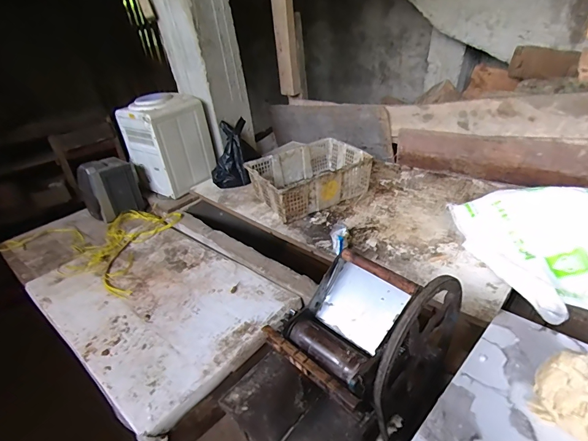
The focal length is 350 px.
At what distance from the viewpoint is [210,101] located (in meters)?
1.719

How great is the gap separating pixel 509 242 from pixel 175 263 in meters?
1.117

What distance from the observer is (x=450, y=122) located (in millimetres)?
1541

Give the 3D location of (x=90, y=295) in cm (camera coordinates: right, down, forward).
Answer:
(-69.2, 25.5, 118.9)

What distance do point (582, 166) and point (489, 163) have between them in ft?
1.004

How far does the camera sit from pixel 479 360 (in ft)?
1.910

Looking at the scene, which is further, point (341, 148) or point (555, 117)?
point (341, 148)

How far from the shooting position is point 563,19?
196.4cm

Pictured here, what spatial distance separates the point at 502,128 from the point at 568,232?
653 mm

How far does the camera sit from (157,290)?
1.196m

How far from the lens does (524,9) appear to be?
207.1cm

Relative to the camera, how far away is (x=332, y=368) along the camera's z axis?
609mm

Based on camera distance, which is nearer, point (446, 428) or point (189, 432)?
point (446, 428)

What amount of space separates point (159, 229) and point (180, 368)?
0.768 m

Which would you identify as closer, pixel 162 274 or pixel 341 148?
pixel 162 274

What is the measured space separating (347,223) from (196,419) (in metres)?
0.813

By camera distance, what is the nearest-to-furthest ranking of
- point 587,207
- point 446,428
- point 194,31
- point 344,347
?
point 446,428, point 344,347, point 587,207, point 194,31

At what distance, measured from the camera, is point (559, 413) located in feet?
1.532

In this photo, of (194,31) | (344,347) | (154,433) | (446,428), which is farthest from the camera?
(194,31)

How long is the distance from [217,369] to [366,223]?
74.5 centimetres

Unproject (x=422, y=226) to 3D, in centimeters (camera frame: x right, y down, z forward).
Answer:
(47.0, 2.1, 128.9)

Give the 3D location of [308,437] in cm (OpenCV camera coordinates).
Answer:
(3.0, 44.6, 72.7)

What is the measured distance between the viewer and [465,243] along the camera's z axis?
44.52 inches
